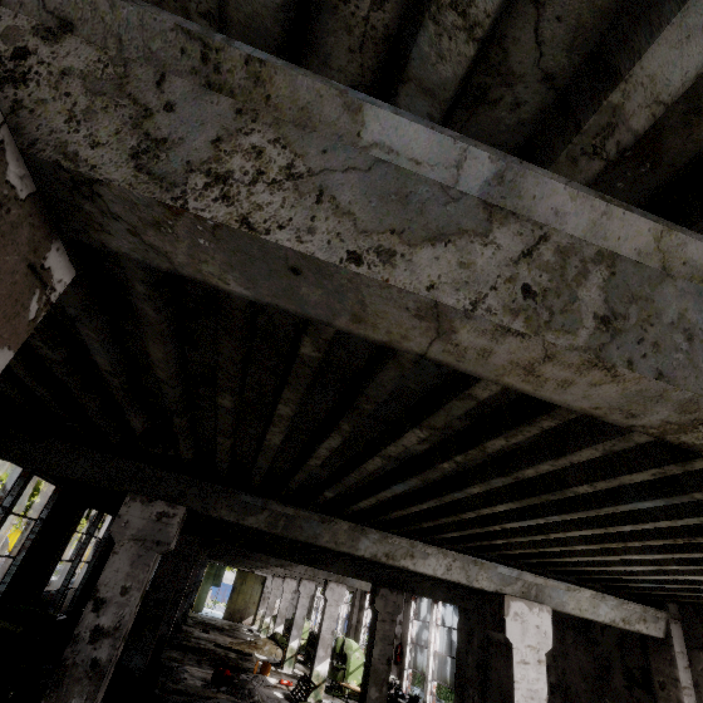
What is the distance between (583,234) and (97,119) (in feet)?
4.14

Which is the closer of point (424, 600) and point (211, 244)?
point (211, 244)

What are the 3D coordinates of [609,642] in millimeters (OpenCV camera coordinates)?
(5173, 5830, 8303)

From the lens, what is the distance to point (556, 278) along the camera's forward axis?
109 centimetres

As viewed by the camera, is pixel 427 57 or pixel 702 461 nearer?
pixel 427 57

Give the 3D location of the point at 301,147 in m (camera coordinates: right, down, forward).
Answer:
(-0.12, -0.51, 1.00)

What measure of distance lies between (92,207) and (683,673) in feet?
33.3

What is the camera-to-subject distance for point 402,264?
3.31ft

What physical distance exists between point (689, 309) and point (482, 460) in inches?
117

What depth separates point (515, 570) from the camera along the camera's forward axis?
6729 mm

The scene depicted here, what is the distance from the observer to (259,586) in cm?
3674

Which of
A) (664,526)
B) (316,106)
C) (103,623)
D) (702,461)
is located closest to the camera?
(316,106)

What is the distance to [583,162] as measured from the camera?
1.22 metres

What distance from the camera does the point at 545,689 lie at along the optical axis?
6.10m

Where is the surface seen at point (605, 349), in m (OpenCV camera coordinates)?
(0.68, -0.01, 1.09)

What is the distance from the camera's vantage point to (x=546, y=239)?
3.61ft

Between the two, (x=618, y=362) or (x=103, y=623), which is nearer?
(x=618, y=362)

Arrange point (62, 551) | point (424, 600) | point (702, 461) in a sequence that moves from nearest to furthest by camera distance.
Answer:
point (702, 461), point (62, 551), point (424, 600)

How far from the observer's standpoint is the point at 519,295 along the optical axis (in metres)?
1.06

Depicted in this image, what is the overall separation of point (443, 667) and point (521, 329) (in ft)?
123

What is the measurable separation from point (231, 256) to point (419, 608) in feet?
138

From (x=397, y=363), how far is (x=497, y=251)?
1.37m

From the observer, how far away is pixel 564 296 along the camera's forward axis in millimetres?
1089
